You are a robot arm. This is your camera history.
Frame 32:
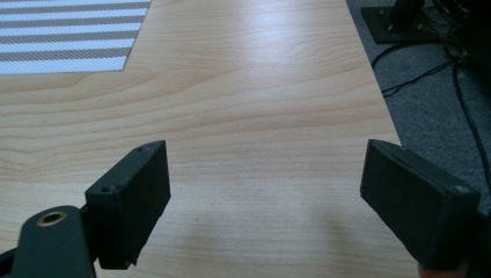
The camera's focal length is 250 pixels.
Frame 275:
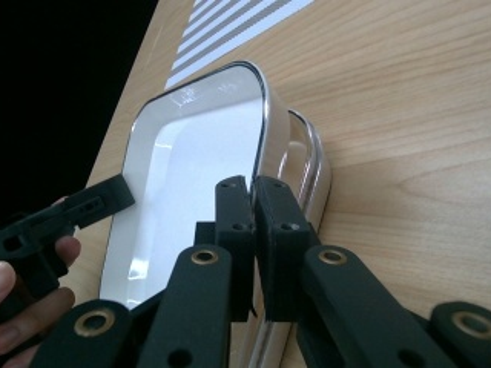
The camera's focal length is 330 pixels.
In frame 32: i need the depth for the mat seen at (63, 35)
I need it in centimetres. 20.9 cm, roughly.
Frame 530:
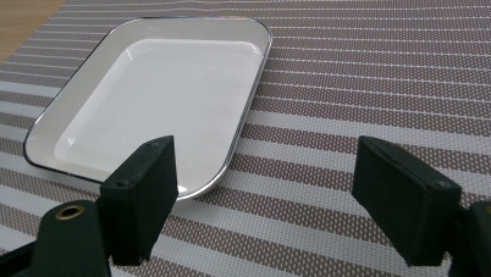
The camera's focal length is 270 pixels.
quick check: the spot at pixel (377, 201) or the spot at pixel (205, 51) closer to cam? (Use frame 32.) The spot at pixel (377, 201) sits closer.
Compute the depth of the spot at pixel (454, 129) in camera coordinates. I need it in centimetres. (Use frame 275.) The camera is 12.2 cm from the spot at pixel (454, 129).
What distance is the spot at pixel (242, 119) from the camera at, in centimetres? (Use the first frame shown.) 15.1 cm from the camera.
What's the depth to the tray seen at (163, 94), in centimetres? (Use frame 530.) About 20.1 cm from the camera.
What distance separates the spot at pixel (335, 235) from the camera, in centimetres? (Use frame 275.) The depth is 14.1 cm.
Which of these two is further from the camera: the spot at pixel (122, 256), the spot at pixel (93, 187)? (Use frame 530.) The more distant is the spot at pixel (93, 187).
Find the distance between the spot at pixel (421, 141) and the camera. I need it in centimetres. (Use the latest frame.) Estimated at 14.5 cm.
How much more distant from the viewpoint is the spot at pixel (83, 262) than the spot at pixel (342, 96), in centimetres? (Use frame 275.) Just about 20.6 cm.
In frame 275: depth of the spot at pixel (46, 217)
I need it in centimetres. I'd estimate 18.6 cm.
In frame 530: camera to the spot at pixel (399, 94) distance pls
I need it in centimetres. About 16.3 cm from the camera.
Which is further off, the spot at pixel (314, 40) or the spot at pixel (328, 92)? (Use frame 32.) The spot at pixel (314, 40) is further away.
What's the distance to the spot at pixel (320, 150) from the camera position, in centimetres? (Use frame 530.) Roughly 15.3 cm from the viewpoint.
